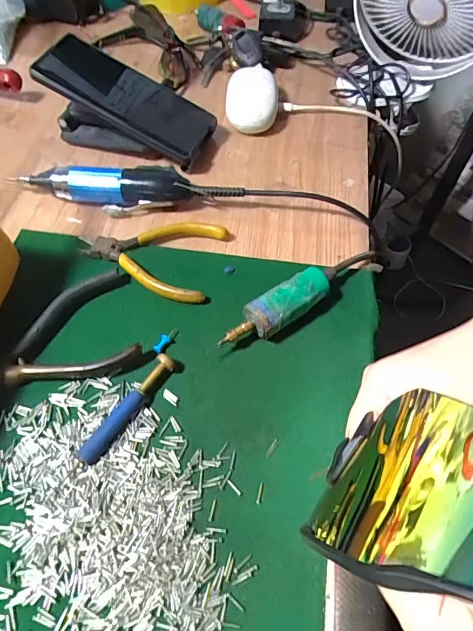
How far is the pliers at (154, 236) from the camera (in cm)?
35.8
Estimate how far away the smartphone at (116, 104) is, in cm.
41.8
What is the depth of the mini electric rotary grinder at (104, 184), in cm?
39.2
